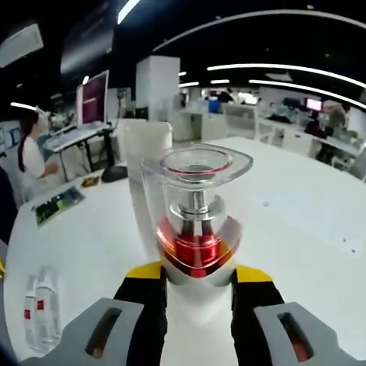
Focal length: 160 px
* **the monitor at <93, 98> distance from point <245, 275>:** 0.806 m.
* **farther object (point <245, 275> | point <294, 137>):** Point <294, 137>.
* **more distant of the monitor at <93, 98> / point <106, 236>:** The monitor at <93, 98>.
* **point <100, 282> vs point <291, 144> closest:** Point <100, 282>.
